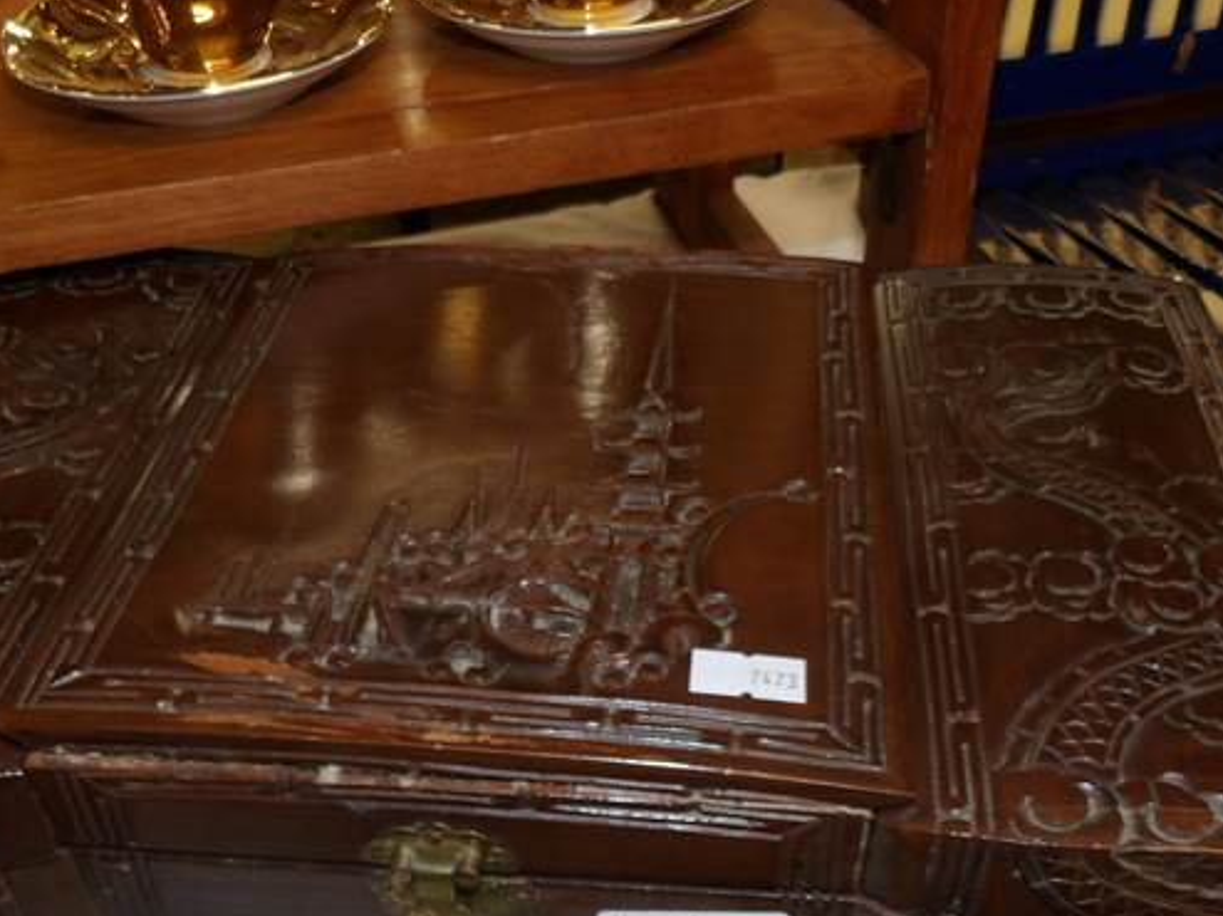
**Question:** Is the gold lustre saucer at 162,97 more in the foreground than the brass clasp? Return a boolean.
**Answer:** False

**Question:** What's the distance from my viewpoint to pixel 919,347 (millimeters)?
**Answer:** Roughly 517 millimeters

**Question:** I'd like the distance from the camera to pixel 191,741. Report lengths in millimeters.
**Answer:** Roughly 407 millimeters

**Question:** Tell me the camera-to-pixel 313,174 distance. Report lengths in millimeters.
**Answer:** Roughly 519 millimeters

